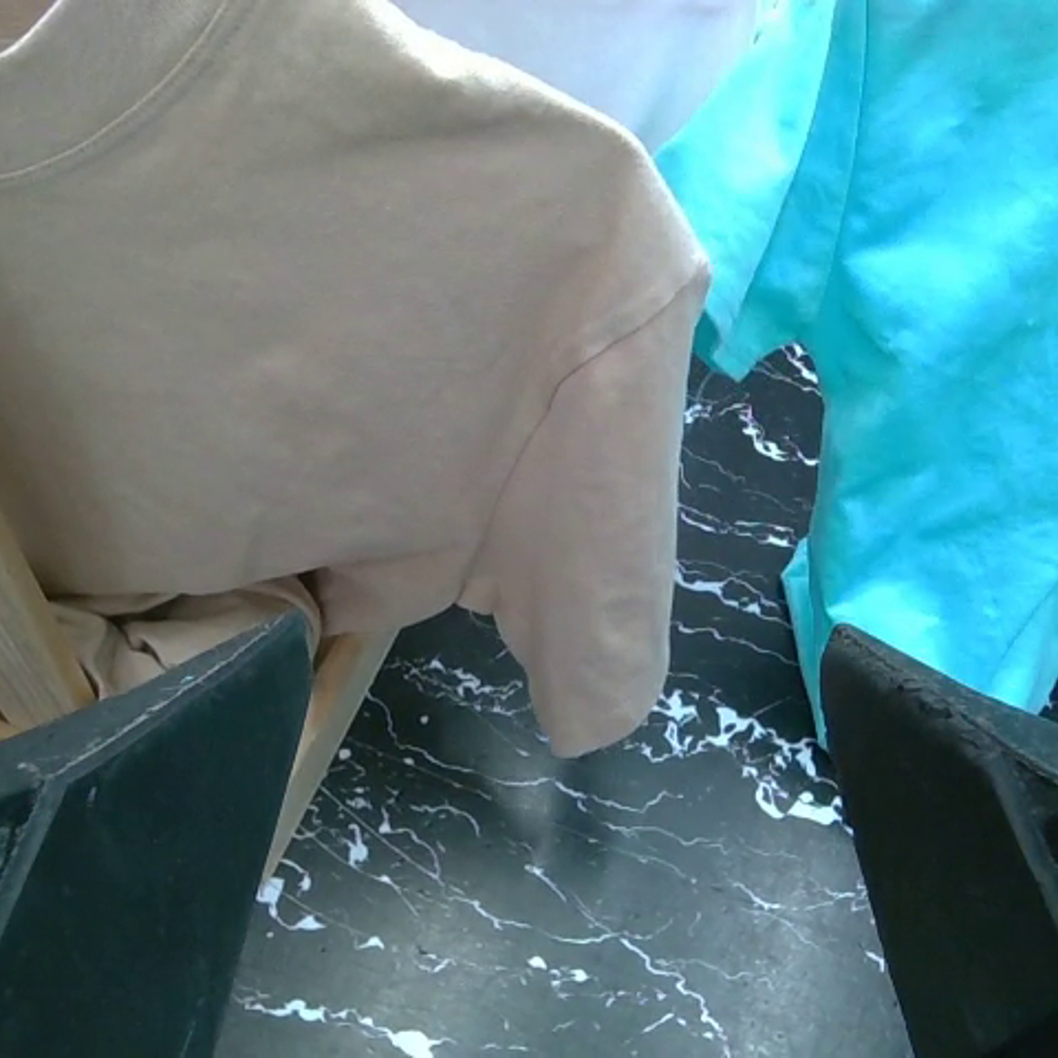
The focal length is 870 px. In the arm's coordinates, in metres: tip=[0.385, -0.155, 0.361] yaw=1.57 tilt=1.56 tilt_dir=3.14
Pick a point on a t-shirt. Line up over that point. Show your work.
T-shirt: at (274, 287)
Where the gripper would land: (458, 1021)
Offset right in the image ≈ -0.079 m
Offset up in the image ≈ 0.128 m
Image right, in the arm's axes = (cos(yaw), sin(yaw)) = (cos(1.57), sin(1.57)) = (0.001, 1.000)
Image up, in the arm's axes = (-sin(yaw), cos(yaw)) = (-1.000, 0.001)
Move = offset right × image right + offset up × image up = -0.079 × (0.001, 1.000) + 0.128 × (-1.000, 0.001) = (-0.128, -0.079) m
Goal = tip + move = (0.385, -0.155) + (-0.128, -0.079) = (0.257, -0.234) m
Distance to move = √((-0.128)² + (-0.079)²) = 0.150 m
Lined up to begin with (within 0.02 m)? 0.150 ≥ 0.02, so no
